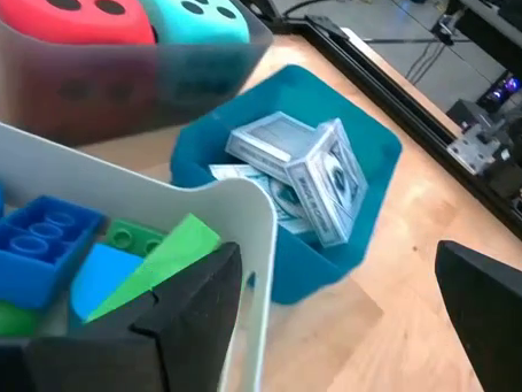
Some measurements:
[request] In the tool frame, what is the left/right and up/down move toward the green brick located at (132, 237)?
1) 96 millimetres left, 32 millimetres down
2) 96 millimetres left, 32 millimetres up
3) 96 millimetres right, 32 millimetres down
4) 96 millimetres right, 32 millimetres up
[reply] 1)
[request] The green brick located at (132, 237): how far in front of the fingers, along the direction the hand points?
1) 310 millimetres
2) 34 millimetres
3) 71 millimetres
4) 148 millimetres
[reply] 3)
